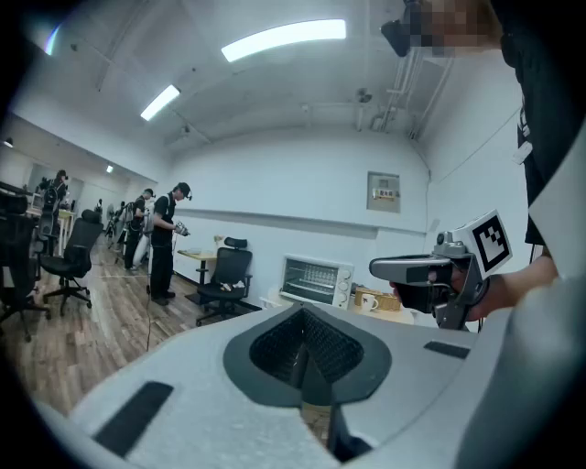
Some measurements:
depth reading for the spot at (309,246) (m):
1.88
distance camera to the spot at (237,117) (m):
1.87
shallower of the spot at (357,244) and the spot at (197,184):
spot at (357,244)
